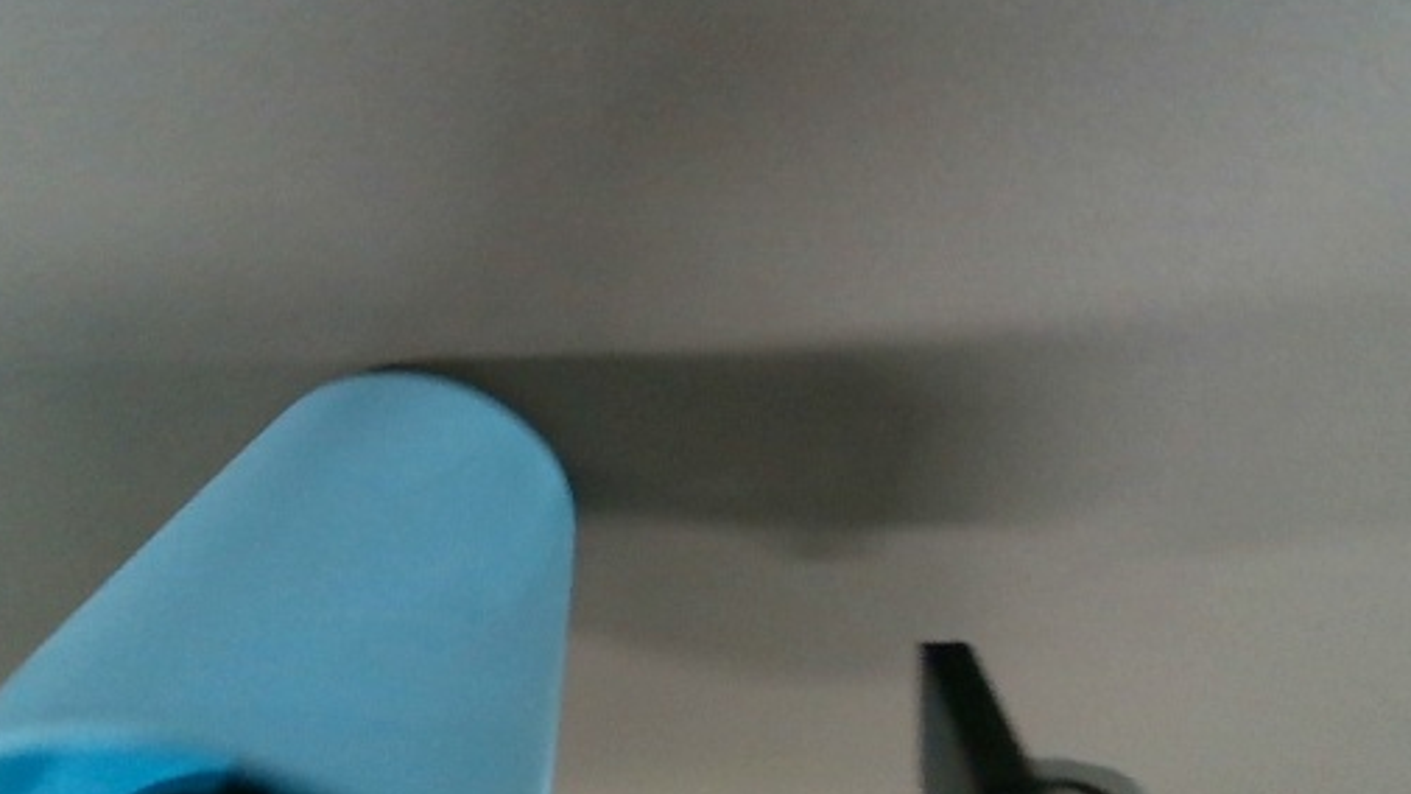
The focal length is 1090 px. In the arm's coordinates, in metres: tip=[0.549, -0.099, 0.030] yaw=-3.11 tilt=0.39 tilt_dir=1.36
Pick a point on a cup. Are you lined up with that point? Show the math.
Cup: pixel (359, 613)
Going straight down, the gripper lands at: (683, 511)
Error right in the picture ~ -0.033 m
Error up in the picture ~ 0.030 m, ignoring height (the point only appears below the landing spot because of the viewpoint)
Picture right, in the arm's axes = (cos(yaw), sin(yaw)) = (cos(-3.11), sin(-3.11)) = (-1.000, -0.032)
Picture up, in the arm's axes = (-sin(yaw), cos(yaw)) = (0.032, -1.000)
Move = error right * picture right + error up * picture up = -0.033 * (-1.000, -0.032) + 0.030 * (0.032, -1.000) = (0.034, -0.029) m
New position = tip + move = (0.549, -0.099) + (0.034, -0.029) = (0.583, -0.128) m
Length of the move = sqrt(0.034**2 + (-0.029)**2) = 0.045 m
Lined up (within 0.02 m)? 0.045 >= 0.02, so no
